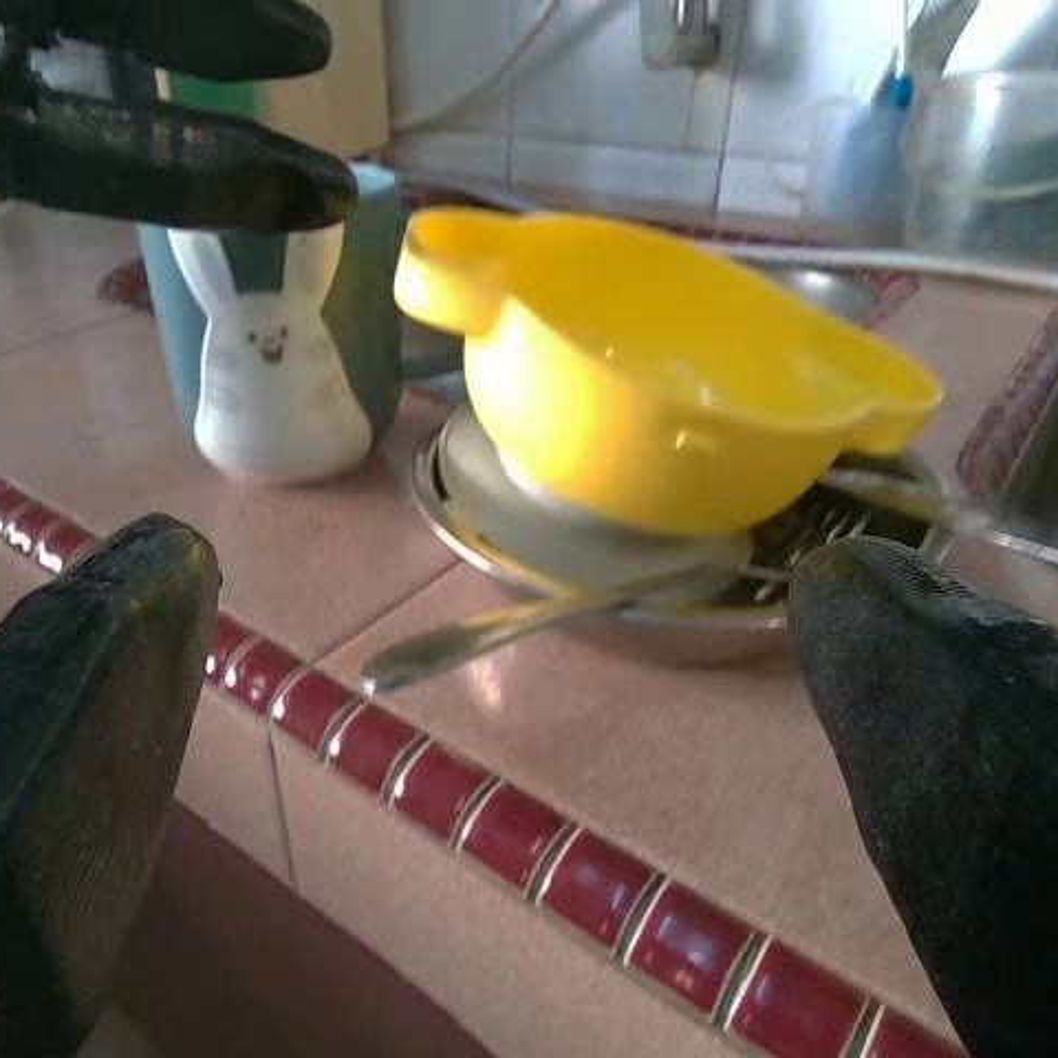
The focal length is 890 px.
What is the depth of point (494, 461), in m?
0.238
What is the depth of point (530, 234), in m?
0.252
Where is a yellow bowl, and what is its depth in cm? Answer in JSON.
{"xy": [697, 364], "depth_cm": 26.8}
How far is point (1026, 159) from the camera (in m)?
0.441
